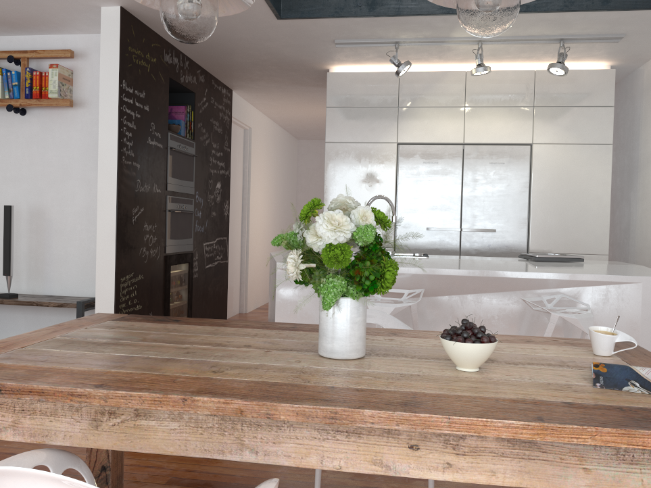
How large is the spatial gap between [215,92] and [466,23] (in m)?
4.59

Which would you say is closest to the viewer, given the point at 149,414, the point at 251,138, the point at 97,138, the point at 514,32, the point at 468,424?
the point at 468,424

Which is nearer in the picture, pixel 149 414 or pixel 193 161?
pixel 149 414

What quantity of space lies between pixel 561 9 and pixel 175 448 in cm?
367

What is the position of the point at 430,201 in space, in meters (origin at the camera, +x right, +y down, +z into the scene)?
(0.91, -0.37, 5.19)

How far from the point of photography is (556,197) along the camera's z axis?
502cm

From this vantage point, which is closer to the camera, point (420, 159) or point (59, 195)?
point (59, 195)

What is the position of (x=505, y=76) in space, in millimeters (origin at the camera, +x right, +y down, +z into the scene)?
(1523, -1418, 5057)

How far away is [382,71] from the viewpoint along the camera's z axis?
5345 millimetres

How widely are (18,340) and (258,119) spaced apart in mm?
6052

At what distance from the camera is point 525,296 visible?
10.8ft

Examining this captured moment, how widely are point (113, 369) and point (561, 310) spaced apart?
2.32 metres

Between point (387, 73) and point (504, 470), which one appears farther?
point (387, 73)

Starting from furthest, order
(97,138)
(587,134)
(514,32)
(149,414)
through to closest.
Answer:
(587,134), (97,138), (514,32), (149,414)

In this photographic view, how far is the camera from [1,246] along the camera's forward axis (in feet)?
15.5

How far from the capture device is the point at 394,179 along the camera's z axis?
5.22 meters

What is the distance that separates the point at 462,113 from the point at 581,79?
1.00 meters

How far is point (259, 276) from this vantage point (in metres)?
7.82

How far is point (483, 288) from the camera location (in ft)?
10.9

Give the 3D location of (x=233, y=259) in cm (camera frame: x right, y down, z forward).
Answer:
(-107, 18, 695)

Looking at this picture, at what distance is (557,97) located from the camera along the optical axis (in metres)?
5.00

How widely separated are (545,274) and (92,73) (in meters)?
3.57

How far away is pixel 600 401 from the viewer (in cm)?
128
